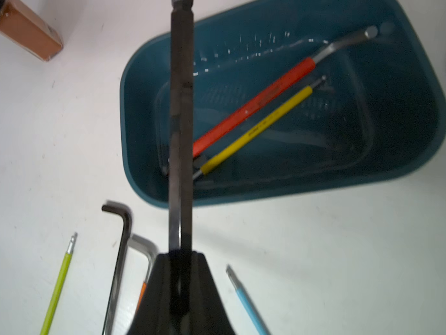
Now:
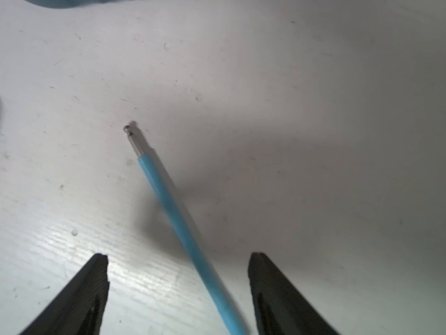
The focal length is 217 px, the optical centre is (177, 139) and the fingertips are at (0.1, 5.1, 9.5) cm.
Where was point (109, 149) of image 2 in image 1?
[218, 282]
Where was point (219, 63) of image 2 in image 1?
[275, 232]
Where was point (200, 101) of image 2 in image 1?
[266, 254]
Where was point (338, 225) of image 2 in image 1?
out of view
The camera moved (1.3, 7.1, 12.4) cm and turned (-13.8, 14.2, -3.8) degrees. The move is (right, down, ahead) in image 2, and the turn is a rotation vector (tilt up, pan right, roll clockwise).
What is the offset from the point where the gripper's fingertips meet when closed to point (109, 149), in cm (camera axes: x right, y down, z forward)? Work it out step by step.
Match in image 1: (218, 282)
Lens distortion: small, but non-square pixels can throw off triangulation
Estimated depth ≈ 11.9 cm
Right of the camera = (x − centre x) × depth ÷ focal length = (109 − 177) × 11.9 ÷ 217 = -3.7 cm
Down from the camera = (y − centre y) × depth ÷ focal length = (149 − 139) × 11.9 ÷ 217 = 0.5 cm
Offset = (right, down, depth) − fingertips = (-3.7, 0.5, 11.9) − (0.1, 5.1, 9.5) = (-3.8, -4.6, 2.4) cm
If I closed now, would that point be between the fingertips? no
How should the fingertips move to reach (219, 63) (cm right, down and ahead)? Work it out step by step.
Match in image 1: (275, 232)
Lens distortion: small, but non-square pixels can throw off triangulation
Estimated depth ≈ 11.7 cm
Right of the camera ≈ 2.3 cm
Down from the camera ≈ -3.8 cm
Offset = (right, down, depth) − fingertips = (2.3, -3.8, 11.7) − (0.1, 5.1, 9.5) = (2.2, -8.9, 2.2) cm
If I closed now, would that point be between the fingertips? no
